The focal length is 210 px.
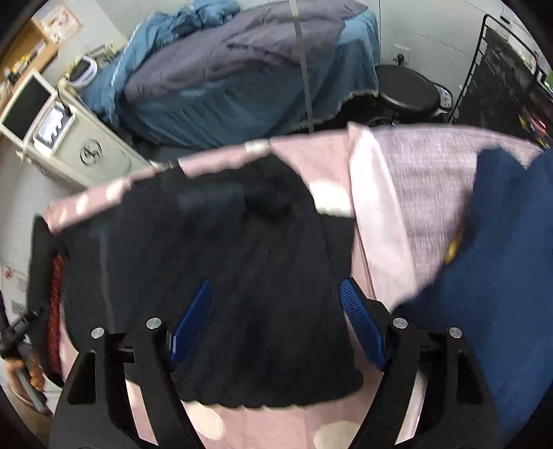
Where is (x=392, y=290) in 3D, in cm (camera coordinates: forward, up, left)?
(21.9, -8.2, -14.1)

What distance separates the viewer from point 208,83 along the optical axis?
640 mm

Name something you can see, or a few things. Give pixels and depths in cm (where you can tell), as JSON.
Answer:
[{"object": "navy cloth", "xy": [501, 276]}, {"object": "black stool", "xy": [404, 90], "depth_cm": 61.1}, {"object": "pale pink cloth", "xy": [432, 193], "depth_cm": 23.6}]

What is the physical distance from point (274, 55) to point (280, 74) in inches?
3.24

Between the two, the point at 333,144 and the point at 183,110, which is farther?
the point at 183,110

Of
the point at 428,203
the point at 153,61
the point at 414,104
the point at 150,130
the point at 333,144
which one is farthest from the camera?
the point at 150,130

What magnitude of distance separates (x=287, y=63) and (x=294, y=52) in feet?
0.135

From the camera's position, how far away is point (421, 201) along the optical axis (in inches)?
9.43

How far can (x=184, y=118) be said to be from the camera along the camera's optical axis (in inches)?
37.73

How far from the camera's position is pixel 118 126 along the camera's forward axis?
96.3 cm

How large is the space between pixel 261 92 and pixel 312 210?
575 mm

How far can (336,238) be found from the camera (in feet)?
0.865

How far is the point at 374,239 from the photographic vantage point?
0.814ft

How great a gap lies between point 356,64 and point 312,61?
207 mm

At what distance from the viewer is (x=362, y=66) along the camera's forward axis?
22.00 inches

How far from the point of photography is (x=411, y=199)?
24.6cm

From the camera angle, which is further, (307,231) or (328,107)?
(328,107)

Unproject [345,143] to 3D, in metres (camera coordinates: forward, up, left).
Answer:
(0.310, 0.124, -0.111)
